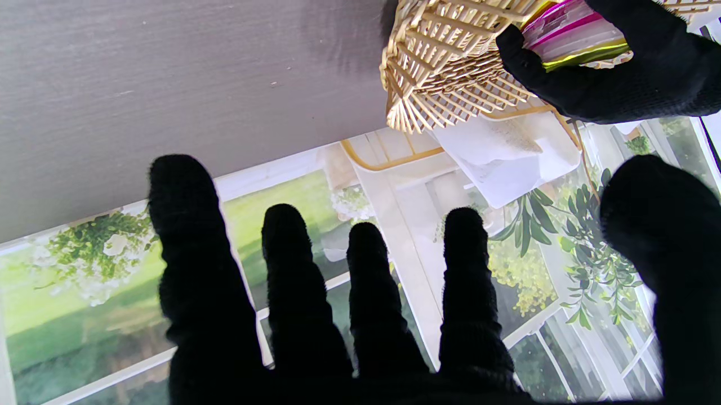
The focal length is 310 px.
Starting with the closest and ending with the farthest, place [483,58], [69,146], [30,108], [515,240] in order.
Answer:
[30,108]
[69,146]
[483,58]
[515,240]

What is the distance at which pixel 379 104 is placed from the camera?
425 millimetres

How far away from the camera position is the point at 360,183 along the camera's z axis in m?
0.52

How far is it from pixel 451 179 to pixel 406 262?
0.17 metres

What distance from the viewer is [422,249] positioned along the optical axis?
0.52 meters

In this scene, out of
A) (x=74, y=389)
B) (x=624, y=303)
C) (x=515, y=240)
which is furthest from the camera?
(x=624, y=303)

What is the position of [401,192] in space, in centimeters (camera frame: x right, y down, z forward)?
(6.0, -1.4, 53.4)

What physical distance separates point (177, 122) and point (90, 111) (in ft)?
0.21

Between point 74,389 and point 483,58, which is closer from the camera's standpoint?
point 483,58

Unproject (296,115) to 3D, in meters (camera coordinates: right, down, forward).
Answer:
(-0.082, -0.098, 0.353)

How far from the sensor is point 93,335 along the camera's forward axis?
1.302 feet

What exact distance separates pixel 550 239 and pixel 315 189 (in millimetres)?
517

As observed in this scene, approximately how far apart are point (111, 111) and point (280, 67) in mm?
126

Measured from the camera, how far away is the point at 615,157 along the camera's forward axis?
2.751 ft

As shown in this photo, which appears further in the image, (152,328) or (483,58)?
(152,328)

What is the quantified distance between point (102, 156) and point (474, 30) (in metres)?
0.33

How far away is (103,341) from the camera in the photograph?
39.7 cm

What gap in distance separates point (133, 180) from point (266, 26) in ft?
0.91

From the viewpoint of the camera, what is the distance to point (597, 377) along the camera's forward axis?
0.64 metres

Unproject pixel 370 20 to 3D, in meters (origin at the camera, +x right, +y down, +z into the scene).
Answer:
(0.002, -0.136, 0.232)

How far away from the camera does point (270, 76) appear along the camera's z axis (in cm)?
25.5

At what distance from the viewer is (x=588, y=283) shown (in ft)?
2.31

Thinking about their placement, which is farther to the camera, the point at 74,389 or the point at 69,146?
the point at 74,389
